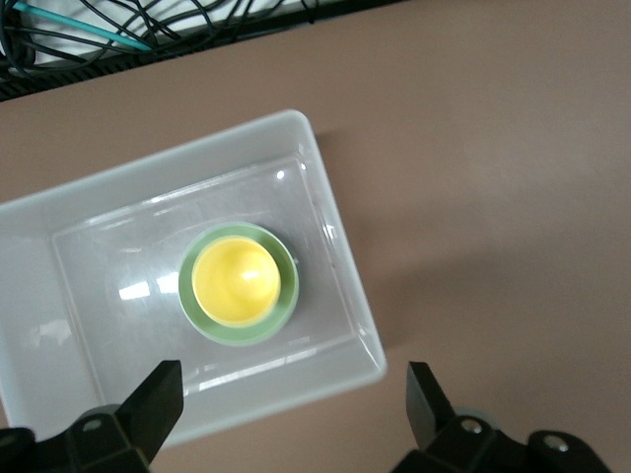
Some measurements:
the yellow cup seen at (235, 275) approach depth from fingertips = 20.0cm.
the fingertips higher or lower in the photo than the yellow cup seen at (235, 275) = Lower.
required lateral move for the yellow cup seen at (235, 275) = Left.
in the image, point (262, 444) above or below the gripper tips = Below.
